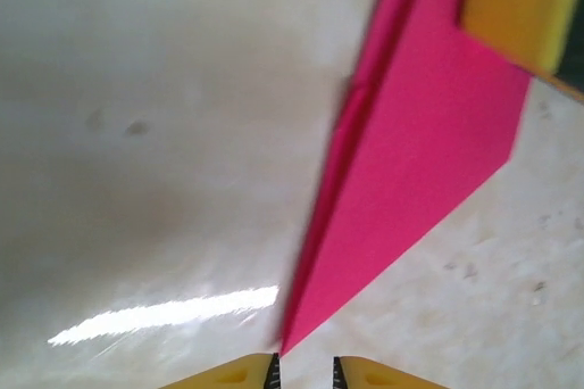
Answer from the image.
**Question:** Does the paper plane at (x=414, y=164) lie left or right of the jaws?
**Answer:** right

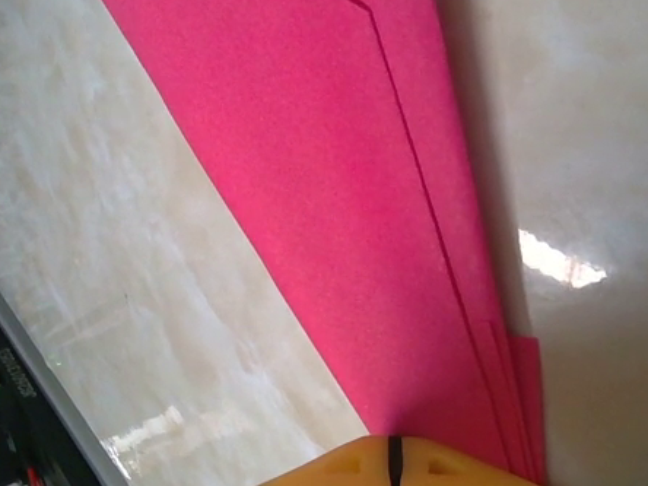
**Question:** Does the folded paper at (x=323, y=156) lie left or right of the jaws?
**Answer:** left

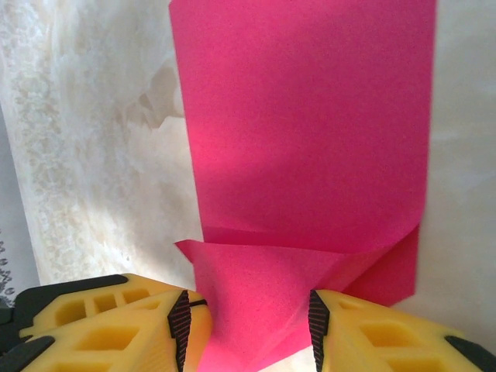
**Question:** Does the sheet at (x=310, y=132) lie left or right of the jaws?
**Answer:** right

